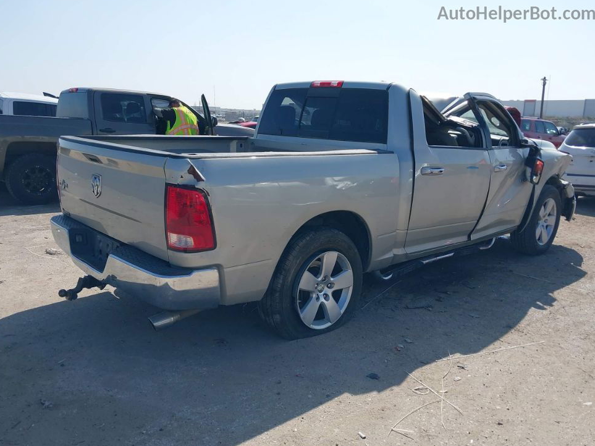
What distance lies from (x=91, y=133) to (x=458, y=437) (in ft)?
25.5

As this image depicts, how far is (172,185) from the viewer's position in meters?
3.03

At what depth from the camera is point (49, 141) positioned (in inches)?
334

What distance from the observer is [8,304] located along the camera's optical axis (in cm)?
451

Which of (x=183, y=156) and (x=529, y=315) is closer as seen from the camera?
(x=183, y=156)

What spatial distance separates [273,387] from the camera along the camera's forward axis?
3356 mm

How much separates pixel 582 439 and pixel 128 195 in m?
3.02

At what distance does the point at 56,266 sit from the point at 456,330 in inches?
157

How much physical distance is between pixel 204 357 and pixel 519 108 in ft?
223

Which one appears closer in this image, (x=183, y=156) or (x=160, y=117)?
(x=183, y=156)

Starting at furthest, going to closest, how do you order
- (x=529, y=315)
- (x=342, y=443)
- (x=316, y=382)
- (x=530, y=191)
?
(x=530, y=191)
(x=529, y=315)
(x=316, y=382)
(x=342, y=443)

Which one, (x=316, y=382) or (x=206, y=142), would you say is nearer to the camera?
(x=316, y=382)

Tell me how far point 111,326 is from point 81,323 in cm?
24

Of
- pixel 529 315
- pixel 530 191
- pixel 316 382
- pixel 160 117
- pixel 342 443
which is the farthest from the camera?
pixel 160 117

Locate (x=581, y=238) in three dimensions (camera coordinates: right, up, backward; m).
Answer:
(4.14, -0.22, -7.71)

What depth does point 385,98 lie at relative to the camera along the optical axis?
4.45 m

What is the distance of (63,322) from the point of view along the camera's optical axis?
13.8 ft

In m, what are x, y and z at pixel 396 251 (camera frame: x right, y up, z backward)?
(0.83, -0.24, -4.46)

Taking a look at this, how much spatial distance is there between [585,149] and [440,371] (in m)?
8.11

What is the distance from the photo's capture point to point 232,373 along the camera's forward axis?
138 inches

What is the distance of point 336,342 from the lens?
399cm

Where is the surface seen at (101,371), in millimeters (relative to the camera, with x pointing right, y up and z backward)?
(-1281, -968, -3479)

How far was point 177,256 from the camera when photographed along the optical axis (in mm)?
3138
